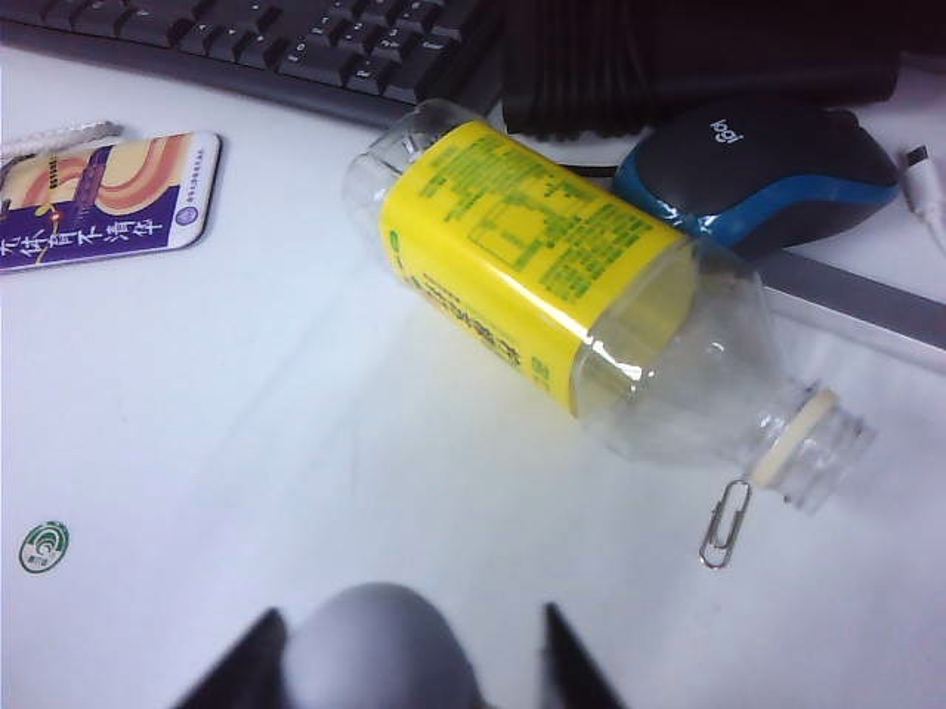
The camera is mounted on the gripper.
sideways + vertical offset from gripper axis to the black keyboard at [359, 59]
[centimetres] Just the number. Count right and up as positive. [-4.9, +3.7]
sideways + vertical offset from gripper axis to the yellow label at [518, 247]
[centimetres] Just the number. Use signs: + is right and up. [+1.7, +0.7]
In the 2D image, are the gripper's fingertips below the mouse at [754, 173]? yes
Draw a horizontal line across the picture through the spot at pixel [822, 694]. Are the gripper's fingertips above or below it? above
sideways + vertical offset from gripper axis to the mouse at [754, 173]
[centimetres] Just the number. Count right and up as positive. [+9.0, +2.0]
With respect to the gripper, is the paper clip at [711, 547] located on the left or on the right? right
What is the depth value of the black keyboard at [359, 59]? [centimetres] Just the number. 29.4
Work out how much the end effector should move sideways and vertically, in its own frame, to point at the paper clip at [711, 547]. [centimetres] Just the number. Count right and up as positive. [+7.5, -7.2]
